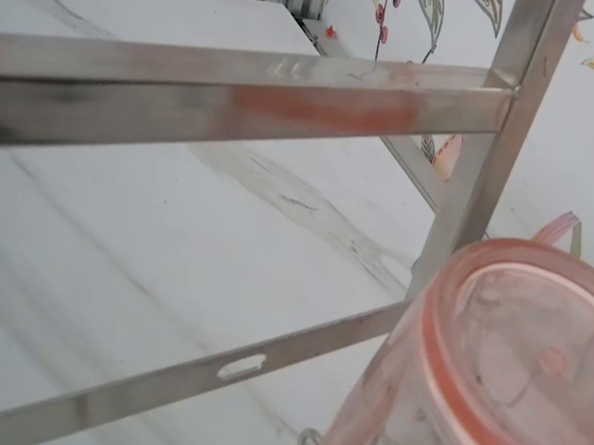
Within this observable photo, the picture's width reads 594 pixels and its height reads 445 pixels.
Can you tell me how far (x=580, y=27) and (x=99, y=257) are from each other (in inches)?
10.58

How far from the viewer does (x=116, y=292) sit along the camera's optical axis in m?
0.264

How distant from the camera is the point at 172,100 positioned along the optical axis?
0.098 meters

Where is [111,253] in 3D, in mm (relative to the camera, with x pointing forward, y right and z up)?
(279, -75, -11)

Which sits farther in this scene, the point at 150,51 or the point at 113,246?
the point at 113,246

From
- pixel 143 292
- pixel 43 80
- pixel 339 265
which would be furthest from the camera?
pixel 339 265

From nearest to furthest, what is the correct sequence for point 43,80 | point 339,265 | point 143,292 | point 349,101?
point 43,80
point 349,101
point 143,292
point 339,265

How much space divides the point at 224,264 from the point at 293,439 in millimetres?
90

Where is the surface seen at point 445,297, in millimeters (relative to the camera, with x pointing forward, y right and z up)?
(104, 28, -14)

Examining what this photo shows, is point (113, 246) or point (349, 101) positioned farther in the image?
point (113, 246)

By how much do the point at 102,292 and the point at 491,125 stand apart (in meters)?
0.186

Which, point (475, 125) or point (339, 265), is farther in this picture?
point (339, 265)

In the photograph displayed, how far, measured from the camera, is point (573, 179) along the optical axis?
0.976 ft

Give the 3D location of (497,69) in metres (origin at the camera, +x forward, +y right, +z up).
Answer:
(0.132, 0.051, 0.037)

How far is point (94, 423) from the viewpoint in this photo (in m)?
0.222

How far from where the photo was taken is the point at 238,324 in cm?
26.0

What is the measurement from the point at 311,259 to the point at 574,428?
21.2 cm

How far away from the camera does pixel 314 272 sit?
28.8cm

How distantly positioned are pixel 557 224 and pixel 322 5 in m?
0.356

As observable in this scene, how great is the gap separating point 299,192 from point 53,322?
13.4 cm

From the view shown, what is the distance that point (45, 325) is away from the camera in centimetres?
24.9

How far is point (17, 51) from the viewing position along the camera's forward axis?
0.092 metres

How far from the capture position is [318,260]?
29.5 cm
